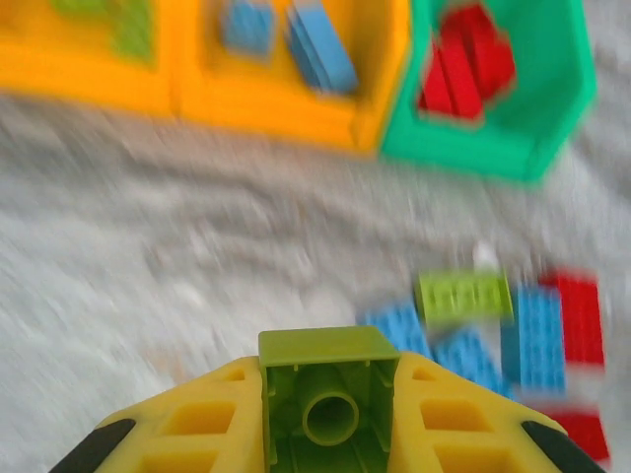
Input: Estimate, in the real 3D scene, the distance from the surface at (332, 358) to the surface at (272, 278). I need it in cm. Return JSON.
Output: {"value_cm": 16}
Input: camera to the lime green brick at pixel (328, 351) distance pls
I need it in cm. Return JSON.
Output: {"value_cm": 8}
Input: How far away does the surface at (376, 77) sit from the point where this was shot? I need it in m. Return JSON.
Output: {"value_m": 0.22}
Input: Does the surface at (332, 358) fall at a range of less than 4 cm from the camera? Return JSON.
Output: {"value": false}
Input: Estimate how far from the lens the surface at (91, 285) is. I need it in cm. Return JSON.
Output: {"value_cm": 22}
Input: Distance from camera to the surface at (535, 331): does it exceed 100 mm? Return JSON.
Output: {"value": true}
